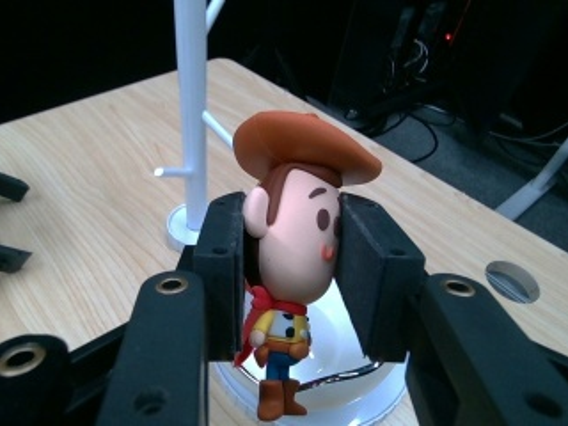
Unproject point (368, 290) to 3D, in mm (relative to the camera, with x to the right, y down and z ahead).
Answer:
(17, 16, 80)

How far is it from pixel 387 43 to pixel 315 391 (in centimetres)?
138.9

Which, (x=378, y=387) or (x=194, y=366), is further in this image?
(x=378, y=387)

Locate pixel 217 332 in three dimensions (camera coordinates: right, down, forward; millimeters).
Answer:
(-13, 24, 77)

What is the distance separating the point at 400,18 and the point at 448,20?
0.537 metres

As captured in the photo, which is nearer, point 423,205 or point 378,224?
point 378,224

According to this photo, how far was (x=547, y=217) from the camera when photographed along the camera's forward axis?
4.825ft

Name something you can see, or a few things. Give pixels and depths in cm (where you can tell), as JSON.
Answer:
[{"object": "white bowl", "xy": [370, 391]}, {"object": "cowboy figurine", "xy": [302, 244], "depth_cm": 9.2}]

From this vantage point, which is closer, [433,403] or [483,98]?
[433,403]

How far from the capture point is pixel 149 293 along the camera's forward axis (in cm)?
6.5

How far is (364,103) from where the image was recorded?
5.030ft

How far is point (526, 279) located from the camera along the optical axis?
39.7 centimetres

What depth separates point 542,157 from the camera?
171.1 cm

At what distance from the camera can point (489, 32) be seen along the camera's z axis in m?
1.520

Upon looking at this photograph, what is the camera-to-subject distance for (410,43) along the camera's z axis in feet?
5.450

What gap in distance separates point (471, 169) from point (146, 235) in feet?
5.009

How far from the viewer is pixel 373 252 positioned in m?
0.078

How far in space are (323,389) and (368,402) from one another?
0.084 m
